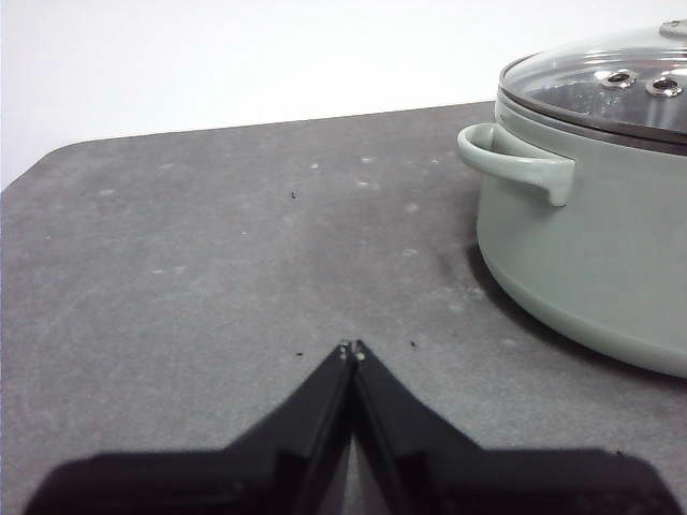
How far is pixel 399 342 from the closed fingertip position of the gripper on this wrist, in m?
0.19

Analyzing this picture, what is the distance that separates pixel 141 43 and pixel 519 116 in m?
0.60

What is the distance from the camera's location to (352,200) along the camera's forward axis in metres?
0.50

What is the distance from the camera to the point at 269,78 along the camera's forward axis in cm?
72.3

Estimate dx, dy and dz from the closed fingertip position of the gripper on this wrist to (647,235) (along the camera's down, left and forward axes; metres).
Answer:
(-0.037, -0.134, 0.090)

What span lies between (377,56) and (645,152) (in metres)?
0.59

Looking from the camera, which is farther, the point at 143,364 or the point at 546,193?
the point at 143,364

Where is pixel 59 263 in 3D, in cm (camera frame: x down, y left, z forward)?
(0.4, 25.4, 42.6)

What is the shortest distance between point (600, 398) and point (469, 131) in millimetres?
165

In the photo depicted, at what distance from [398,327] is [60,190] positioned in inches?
18.16

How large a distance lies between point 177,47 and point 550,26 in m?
0.55

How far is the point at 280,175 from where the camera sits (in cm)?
57.0

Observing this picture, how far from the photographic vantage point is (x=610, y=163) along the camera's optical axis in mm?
223

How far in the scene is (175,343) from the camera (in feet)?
1.07

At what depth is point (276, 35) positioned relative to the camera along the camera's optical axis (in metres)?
0.70

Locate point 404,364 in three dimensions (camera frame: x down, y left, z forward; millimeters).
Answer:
(65, -32, 299)

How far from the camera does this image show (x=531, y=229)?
0.27m

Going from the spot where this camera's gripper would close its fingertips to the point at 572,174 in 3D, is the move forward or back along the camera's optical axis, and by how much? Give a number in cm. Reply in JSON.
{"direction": "forward", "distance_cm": 10.5}

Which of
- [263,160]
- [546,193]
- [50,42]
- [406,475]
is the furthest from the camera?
[50,42]

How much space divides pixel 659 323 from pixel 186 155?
0.58 metres

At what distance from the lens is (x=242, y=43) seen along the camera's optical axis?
693mm

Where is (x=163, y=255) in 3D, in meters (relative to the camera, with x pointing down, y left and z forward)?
(-0.002, 0.164, 0.426)

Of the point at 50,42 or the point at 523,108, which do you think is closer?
the point at 523,108

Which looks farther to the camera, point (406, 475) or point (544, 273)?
point (544, 273)

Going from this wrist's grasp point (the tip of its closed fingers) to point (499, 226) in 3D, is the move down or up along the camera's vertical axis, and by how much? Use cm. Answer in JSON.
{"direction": "up", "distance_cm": 4.7}

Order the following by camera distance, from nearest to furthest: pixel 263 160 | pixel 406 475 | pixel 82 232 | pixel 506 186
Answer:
pixel 406 475 → pixel 506 186 → pixel 82 232 → pixel 263 160

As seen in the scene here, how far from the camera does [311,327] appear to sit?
0.33m
